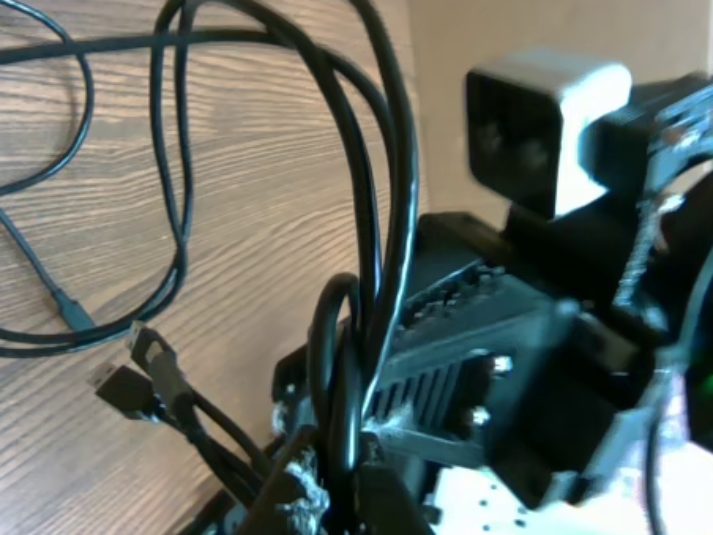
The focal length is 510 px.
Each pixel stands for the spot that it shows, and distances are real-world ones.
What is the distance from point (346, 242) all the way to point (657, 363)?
1.690 ft

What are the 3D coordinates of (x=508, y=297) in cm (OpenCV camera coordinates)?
(4.5, 0.9, 15.3)

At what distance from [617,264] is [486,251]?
1.58 inches

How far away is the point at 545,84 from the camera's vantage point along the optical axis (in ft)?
0.453

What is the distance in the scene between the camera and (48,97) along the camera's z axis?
307 mm

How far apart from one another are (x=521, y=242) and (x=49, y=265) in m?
0.274

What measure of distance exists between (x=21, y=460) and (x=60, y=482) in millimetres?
31

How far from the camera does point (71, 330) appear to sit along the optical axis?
0.318 metres

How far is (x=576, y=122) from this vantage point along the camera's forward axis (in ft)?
0.451

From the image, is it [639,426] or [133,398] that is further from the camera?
[133,398]

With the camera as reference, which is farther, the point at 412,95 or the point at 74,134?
the point at 412,95

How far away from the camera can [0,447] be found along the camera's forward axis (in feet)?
0.919

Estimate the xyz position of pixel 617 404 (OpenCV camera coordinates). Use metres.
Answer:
(0.077, 0.040, 0.152)

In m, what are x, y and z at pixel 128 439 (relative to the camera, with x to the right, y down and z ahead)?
(-0.161, 0.121, 0.356)

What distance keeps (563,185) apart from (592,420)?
0.071 meters

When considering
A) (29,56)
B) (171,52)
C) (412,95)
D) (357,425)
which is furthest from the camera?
(412,95)

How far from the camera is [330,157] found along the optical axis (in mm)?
613

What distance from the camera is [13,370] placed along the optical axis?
0.940ft

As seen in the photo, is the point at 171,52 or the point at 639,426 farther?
the point at 171,52

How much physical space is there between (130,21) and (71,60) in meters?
0.063

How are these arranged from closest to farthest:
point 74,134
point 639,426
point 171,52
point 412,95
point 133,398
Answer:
1. point 639,426
2. point 133,398
3. point 74,134
4. point 171,52
5. point 412,95

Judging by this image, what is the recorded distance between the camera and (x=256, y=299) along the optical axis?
0.487 meters

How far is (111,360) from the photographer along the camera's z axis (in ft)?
1.131
